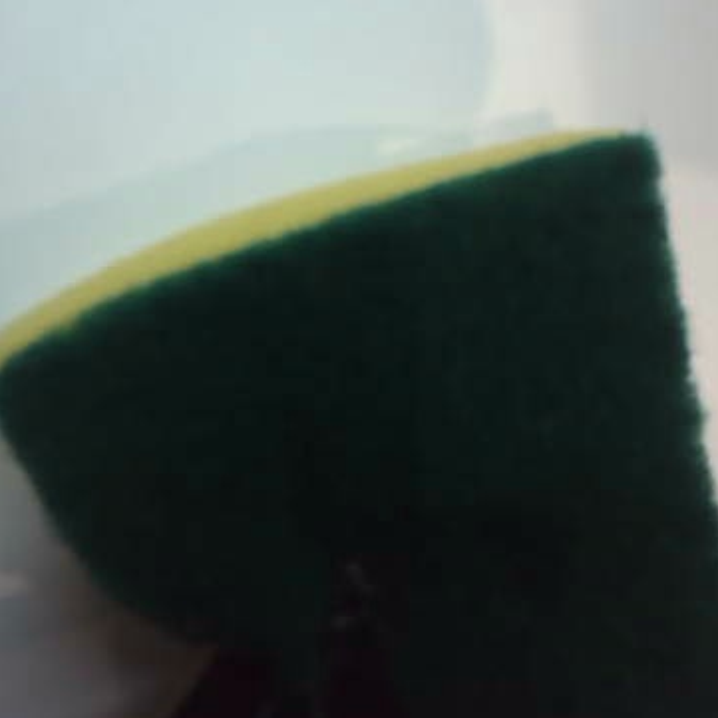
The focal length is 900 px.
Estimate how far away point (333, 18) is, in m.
0.113
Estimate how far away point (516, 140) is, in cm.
11.9
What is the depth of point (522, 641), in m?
0.096
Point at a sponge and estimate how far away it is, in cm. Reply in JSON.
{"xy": [398, 390], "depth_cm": 9.0}
